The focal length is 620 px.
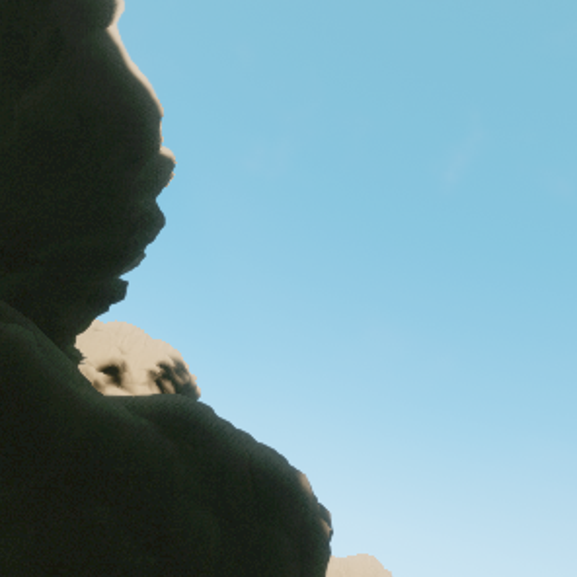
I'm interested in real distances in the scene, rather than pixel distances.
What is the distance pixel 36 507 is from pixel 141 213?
2184 centimetres

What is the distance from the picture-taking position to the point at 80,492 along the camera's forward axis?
863 inches

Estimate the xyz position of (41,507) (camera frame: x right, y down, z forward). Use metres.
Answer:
(-8.01, 7.04, 21.21)

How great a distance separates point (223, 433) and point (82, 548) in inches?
452

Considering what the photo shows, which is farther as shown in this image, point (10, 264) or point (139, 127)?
point (139, 127)

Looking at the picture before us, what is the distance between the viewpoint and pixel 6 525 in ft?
68.0

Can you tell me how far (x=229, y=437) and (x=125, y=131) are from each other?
731 inches

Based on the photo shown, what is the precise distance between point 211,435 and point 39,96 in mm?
19310

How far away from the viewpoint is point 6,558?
1979cm

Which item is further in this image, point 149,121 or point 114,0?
point 149,121

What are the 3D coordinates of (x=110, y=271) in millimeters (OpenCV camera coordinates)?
(-10209, -1116, 36272)

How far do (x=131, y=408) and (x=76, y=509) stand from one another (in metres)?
10.4

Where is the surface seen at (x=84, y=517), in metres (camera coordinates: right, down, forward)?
(-6.45, 7.18, 20.67)

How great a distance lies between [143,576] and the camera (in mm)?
19475

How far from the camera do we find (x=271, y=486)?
1026 inches

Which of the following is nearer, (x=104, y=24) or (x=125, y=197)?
(x=104, y=24)

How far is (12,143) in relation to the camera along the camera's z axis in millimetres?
30499

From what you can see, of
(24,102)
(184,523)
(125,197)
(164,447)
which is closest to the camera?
(184,523)

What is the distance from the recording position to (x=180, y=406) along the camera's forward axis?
31.0 m

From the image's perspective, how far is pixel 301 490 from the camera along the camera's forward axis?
89.5 feet

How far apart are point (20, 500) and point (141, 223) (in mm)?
21393

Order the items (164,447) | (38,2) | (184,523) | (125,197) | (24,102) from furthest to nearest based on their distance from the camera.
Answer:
(125,197) > (24,102) > (38,2) > (164,447) > (184,523)

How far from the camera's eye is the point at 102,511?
68.9 feet
